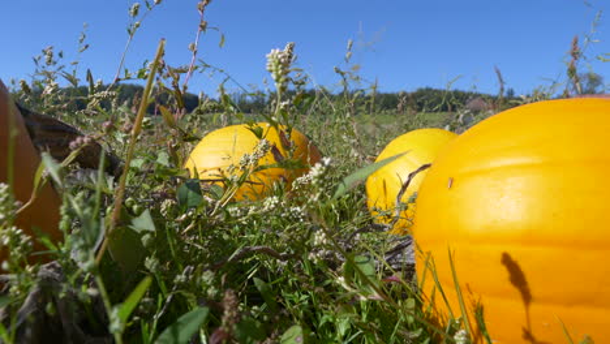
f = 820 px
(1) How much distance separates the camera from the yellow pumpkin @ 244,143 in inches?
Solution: Roughly 59.2 inches.
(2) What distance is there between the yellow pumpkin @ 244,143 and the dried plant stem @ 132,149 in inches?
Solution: Roughly 32.5 inches.
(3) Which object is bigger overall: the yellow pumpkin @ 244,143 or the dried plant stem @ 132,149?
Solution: The yellow pumpkin.
